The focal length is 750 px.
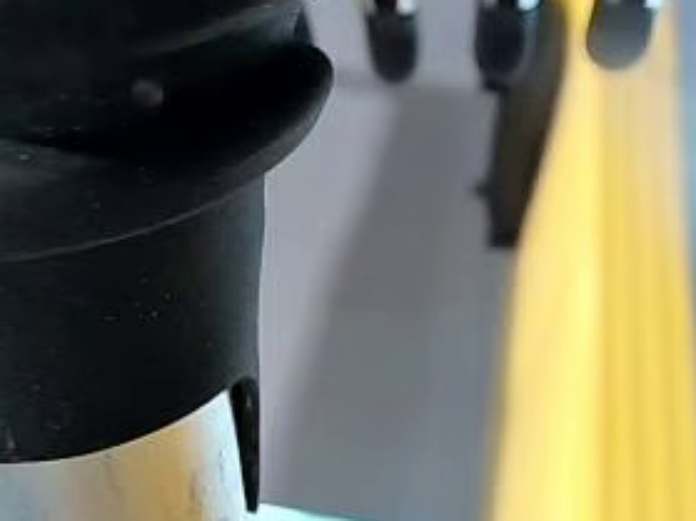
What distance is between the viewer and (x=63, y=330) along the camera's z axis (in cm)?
7.7

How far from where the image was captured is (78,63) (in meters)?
0.06

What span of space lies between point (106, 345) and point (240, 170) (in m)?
0.02

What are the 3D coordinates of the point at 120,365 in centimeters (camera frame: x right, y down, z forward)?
(-2.3, 1.0, 8.2)

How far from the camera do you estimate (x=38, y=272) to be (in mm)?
72

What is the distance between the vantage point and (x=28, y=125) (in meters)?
0.06

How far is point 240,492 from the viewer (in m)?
0.11

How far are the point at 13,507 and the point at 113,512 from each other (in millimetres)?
11

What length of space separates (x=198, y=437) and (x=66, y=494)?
0.049 feet

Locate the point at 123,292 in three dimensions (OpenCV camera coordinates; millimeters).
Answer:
(-22, 3, 77)

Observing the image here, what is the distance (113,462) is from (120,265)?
2.8 centimetres

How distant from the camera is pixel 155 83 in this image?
6.3 cm

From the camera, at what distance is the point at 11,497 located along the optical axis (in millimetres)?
90

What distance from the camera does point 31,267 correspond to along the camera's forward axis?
0.233ft

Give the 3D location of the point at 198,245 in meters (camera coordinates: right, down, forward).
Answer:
(-0.015, -0.002, 0.078)

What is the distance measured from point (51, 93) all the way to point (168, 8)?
0.01 meters

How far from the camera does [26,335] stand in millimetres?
76
